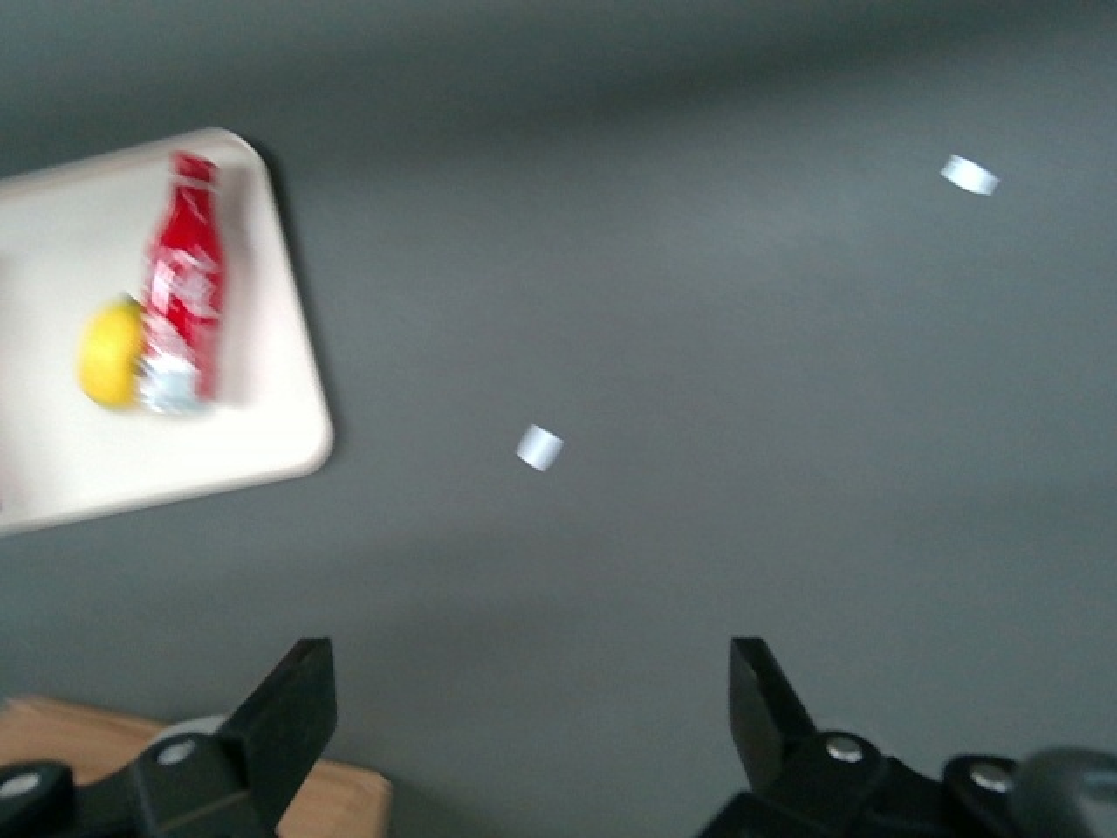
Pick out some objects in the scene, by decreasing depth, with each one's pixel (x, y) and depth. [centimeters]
small white paper piece: [538, 447], 52.7 cm
white tray: [74, 238], 52.5 cm
brown wooden board: [335, 800], 52.3 cm
small white paper piece: [967, 175], 49.0 cm
yellow lemon: [110, 348], 48.7 cm
red bottle: [184, 280], 48.6 cm

